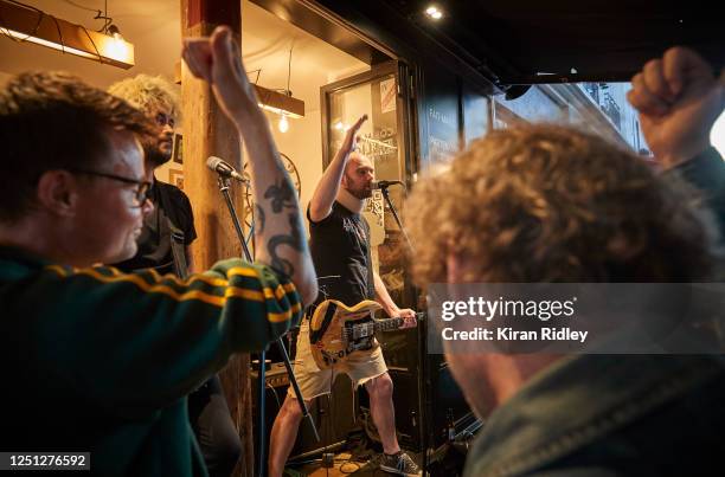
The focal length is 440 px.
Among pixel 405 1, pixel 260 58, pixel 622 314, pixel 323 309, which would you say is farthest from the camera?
pixel 260 58

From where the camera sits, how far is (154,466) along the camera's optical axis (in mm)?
729

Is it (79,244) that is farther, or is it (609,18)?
(609,18)

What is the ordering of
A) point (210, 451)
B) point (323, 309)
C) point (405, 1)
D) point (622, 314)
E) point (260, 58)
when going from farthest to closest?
point (260, 58), point (405, 1), point (323, 309), point (210, 451), point (622, 314)

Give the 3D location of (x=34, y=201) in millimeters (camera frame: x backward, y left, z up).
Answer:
(-722, 536, 60)

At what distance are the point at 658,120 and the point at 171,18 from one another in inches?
135

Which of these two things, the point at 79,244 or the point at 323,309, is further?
the point at 323,309

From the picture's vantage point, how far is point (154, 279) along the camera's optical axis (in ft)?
2.33

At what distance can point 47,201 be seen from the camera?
72cm

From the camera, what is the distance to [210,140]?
208 cm

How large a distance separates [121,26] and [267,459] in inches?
131

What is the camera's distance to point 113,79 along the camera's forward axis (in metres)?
4.08

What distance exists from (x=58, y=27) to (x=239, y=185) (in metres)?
1.71

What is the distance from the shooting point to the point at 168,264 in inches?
68.7

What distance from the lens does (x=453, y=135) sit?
3898 millimetres

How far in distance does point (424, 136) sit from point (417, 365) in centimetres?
176

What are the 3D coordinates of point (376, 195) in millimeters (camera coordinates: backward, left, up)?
(-3619, -112, 350)

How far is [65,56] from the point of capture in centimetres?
348

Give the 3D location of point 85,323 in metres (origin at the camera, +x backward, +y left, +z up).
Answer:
(-0.61, 0.38, -0.12)

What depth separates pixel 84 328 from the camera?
0.60 meters

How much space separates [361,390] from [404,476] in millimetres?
929

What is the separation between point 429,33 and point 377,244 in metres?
1.73

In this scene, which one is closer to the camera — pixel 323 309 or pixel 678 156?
pixel 678 156
